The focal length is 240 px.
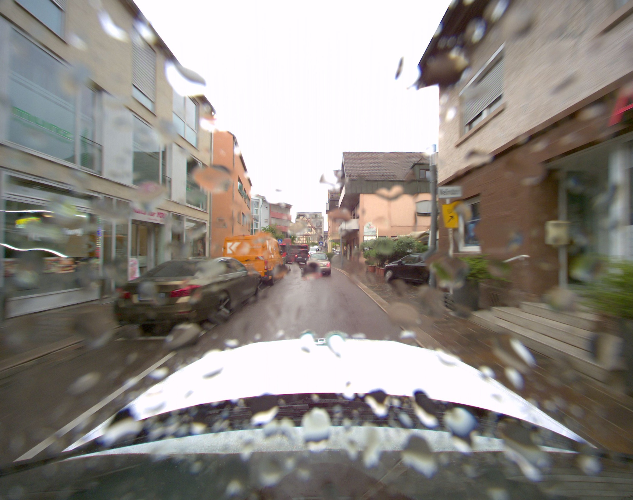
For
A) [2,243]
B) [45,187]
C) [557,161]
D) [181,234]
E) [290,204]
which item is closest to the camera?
[557,161]

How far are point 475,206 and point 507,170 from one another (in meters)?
1.32

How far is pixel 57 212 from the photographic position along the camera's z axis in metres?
6.72

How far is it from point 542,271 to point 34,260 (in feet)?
35.1

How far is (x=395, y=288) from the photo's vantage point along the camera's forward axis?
926cm

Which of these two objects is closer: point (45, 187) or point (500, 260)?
point (500, 260)

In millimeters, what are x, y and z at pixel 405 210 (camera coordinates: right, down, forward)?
(8351, -3733, 23553)

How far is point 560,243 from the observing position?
4227mm

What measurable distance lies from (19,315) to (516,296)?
34.0 ft

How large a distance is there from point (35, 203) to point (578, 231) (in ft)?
38.2

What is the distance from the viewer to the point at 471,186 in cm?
592

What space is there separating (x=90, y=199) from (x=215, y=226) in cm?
1101

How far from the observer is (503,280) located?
480 centimetres

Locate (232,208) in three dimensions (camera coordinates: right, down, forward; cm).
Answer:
(-689, -308, 1845)

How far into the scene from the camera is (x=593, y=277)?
96.3 inches

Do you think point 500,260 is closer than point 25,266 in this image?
Yes

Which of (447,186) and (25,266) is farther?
(447,186)

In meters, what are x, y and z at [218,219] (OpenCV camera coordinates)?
(-7.81, -2.22, 18.01)

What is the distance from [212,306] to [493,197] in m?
6.50

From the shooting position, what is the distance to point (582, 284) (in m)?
2.72

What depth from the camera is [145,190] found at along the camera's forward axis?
8.89 meters

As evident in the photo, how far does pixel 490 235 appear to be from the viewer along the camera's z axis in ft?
17.3

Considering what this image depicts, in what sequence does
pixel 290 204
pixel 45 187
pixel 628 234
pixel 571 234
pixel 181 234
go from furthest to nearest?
pixel 290 204 → pixel 181 234 → pixel 45 187 → pixel 571 234 → pixel 628 234
